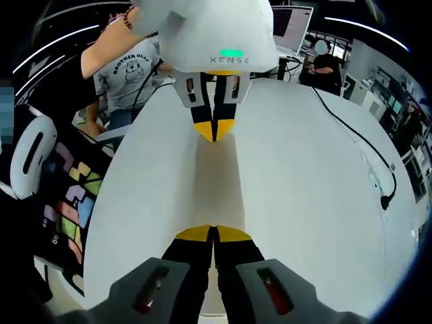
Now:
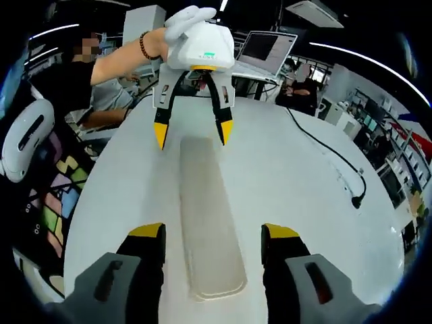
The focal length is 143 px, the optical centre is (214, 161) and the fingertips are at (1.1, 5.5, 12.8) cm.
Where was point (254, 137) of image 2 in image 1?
[279, 125]
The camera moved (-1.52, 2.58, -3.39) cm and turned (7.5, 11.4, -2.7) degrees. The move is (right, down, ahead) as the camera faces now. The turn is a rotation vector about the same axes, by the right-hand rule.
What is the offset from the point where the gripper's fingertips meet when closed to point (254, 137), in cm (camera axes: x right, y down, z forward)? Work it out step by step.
In image 1: (279, 125)
Lens distortion: too large to triangulate
Depth ≈ 33.9 cm
Right of the camera ≈ 9.9 cm
Down from the camera ≈ -5.9 cm
Offset = (right, down, depth) − fingertips = (9.9, -5.9, 33.9) − (1.1, 5.5, 12.8) = (8.8, -11.4, 21.1) cm
Would the fingertips close on that exact spot? no
